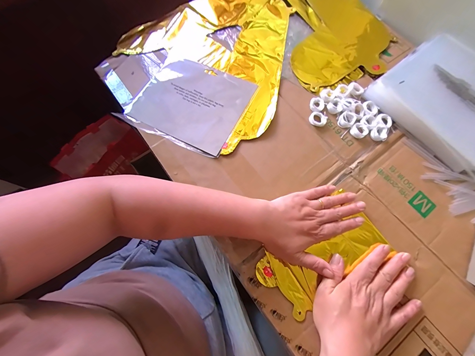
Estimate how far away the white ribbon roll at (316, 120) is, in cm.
39.2
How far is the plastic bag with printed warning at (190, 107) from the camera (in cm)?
40.5
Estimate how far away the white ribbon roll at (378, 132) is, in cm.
38.7
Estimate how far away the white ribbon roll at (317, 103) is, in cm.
40.1
